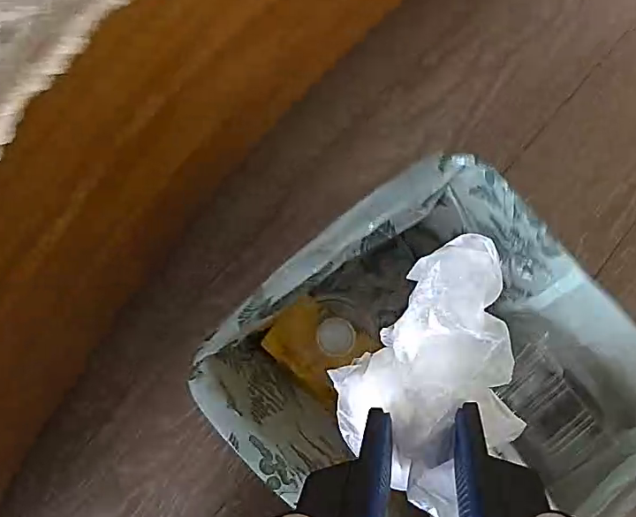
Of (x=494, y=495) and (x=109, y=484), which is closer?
(x=494, y=495)

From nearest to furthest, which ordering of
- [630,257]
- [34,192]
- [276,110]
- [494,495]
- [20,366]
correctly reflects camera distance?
[494,495], [34,192], [20,366], [276,110], [630,257]

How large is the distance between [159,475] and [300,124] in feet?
1.21

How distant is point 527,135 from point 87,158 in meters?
0.44

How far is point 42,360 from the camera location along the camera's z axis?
0.35m

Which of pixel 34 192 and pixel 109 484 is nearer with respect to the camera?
pixel 34 192

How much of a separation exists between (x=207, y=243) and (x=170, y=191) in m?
0.15

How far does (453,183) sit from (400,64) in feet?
0.87

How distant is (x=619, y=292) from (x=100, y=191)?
0.49 metres

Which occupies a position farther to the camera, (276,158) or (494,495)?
(276,158)

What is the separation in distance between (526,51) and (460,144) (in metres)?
0.14

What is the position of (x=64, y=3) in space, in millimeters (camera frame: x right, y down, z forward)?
(-67, -64, 118)

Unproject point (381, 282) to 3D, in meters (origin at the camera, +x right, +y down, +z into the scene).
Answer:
(0.055, 0.021, 0.477)

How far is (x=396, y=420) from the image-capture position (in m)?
0.11

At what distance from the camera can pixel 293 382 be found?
1.477 feet

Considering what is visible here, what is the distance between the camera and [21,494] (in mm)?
486

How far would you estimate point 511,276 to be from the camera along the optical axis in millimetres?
331

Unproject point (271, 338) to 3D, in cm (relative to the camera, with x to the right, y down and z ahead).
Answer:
(-3.9, 6.6, 45.1)

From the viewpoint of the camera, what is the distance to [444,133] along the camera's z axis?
0.52 metres

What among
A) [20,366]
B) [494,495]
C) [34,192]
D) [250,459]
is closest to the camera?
[494,495]

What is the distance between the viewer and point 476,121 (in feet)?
1.72

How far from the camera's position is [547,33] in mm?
534

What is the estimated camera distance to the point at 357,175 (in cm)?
51.9
